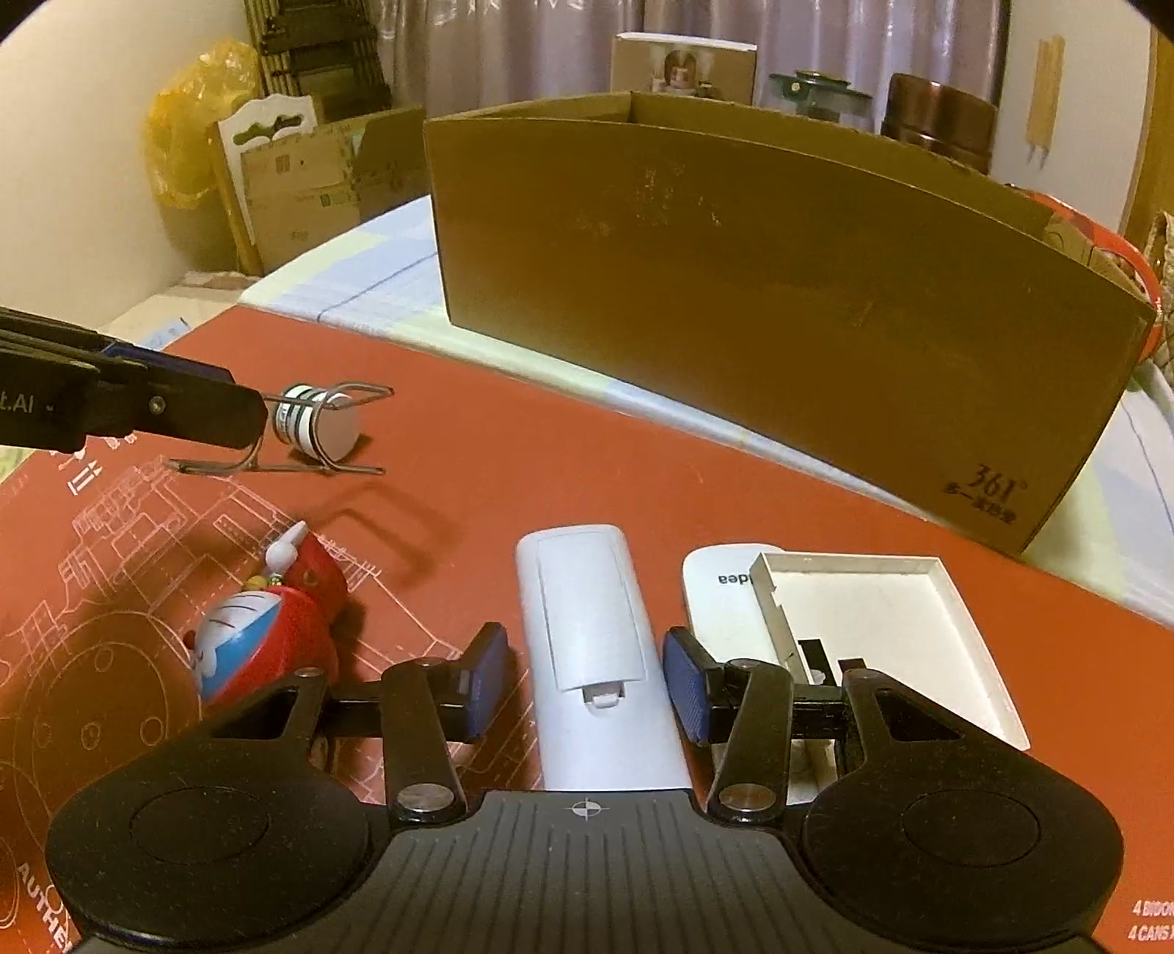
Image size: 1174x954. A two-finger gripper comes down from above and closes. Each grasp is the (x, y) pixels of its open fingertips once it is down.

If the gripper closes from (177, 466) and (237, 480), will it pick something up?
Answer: No

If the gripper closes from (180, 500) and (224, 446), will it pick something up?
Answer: Yes

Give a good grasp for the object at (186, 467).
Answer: [[178, 509], [230, 439]]

